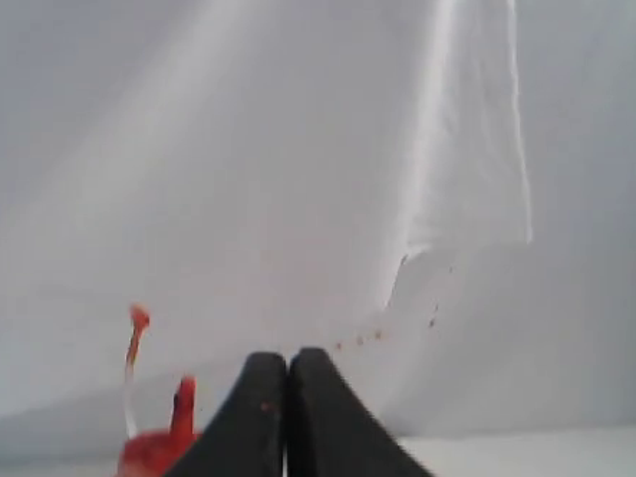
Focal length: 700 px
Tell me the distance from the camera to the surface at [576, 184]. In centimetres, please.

Approximately 76.0 cm

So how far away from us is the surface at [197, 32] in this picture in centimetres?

Approximately 55.3 cm

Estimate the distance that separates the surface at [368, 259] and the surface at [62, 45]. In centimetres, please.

Approximately 31.8 cm

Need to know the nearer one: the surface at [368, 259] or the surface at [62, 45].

The surface at [62, 45]

